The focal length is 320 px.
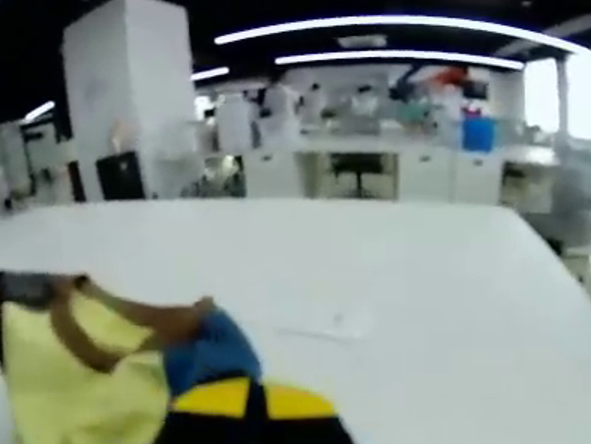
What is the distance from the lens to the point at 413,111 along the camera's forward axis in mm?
5224

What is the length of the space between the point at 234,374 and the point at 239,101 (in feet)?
8.03

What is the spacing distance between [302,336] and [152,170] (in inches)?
104.15

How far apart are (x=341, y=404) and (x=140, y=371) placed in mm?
233

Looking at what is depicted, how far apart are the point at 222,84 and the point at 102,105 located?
162.23 inches

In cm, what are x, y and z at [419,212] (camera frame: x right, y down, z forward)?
(35.2, -2.9, 84.8)

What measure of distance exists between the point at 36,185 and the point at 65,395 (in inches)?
260.57

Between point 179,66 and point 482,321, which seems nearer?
point 482,321

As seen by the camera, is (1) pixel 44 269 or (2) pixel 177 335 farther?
(1) pixel 44 269

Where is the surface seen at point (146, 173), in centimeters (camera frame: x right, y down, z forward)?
(-132.7, -45.2, 258.6)

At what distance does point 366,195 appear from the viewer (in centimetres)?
345.9

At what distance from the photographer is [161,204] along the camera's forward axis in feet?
3.61

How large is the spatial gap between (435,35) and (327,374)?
6.85m

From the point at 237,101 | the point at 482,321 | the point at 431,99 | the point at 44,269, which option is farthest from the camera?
the point at 431,99

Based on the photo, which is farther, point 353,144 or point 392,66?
point 392,66

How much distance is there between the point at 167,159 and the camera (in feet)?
8.66

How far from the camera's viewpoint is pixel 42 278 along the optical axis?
18.7 cm

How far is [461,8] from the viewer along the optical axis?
3517 millimetres

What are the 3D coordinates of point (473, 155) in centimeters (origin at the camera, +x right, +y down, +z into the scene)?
(127.4, -47.4, 195.6)

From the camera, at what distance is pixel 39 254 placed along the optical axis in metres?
0.71

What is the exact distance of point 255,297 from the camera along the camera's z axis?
50.3cm

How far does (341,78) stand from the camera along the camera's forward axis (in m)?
6.30

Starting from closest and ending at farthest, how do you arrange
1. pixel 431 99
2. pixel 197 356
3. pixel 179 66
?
1. pixel 197 356
2. pixel 179 66
3. pixel 431 99
